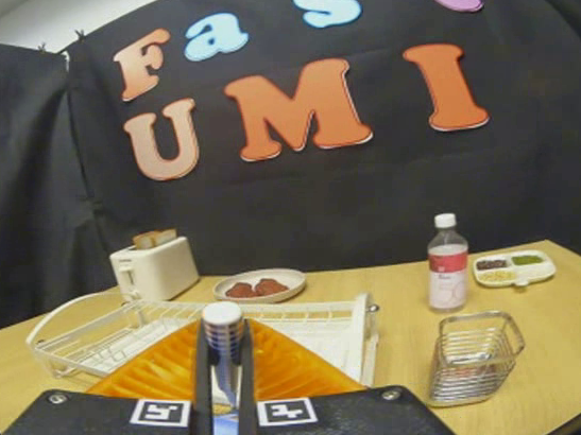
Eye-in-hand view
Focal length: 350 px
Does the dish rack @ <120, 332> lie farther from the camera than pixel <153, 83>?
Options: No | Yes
No
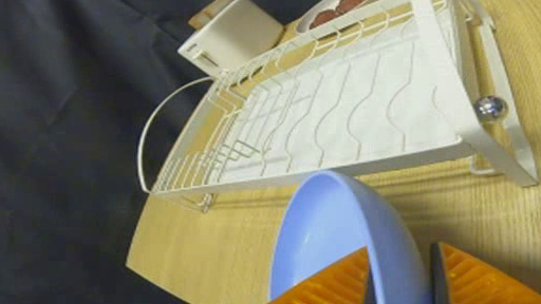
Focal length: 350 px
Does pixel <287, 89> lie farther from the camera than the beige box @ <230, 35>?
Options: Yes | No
No
